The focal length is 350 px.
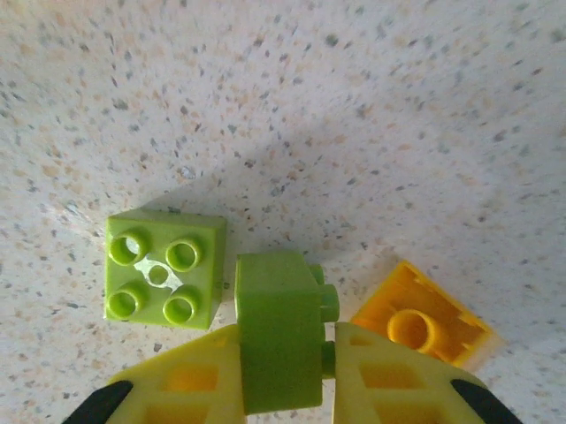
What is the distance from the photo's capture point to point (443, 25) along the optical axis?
4.22 inches

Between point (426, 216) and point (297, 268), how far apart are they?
0.167 feet

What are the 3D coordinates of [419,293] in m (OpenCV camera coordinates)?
(0.042, 0.024, 0.106)

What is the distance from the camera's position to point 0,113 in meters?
0.112

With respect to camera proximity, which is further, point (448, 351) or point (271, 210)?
point (271, 210)

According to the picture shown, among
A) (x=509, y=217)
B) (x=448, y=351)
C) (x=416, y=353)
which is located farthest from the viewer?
(x=509, y=217)

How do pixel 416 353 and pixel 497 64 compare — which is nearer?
pixel 416 353

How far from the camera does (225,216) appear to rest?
0.117 metres

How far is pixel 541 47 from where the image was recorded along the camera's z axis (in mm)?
108

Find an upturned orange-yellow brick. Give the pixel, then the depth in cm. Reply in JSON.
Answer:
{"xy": [424, 324], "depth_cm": 10.3}

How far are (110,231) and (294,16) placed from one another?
0.281 ft

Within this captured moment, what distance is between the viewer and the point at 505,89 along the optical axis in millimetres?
110

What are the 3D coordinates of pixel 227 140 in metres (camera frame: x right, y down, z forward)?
(-0.018, -0.025, 0.113)

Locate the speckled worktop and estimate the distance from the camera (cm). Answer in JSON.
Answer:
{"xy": [354, 106], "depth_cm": 11.1}

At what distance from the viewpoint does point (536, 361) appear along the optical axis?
4.88 inches

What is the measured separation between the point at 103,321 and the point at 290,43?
0.114 metres

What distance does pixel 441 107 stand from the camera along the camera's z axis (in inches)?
4.37

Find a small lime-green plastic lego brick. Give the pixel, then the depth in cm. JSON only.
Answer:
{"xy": [279, 328], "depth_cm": 8.0}

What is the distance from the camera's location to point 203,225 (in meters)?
0.101

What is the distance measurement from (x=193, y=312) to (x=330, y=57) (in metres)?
0.088
